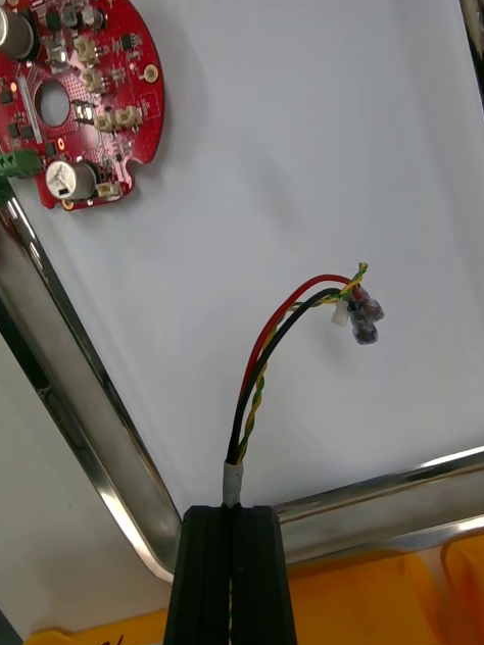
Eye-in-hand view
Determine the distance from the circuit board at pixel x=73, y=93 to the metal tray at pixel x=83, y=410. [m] 0.147
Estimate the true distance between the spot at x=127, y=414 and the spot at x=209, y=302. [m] 0.081
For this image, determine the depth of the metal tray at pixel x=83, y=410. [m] 0.201
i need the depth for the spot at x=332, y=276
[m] 0.194
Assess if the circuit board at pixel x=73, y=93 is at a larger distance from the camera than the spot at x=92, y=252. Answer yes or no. No.
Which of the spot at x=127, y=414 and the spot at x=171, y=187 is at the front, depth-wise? spot at x=171, y=187
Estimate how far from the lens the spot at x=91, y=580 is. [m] 0.272
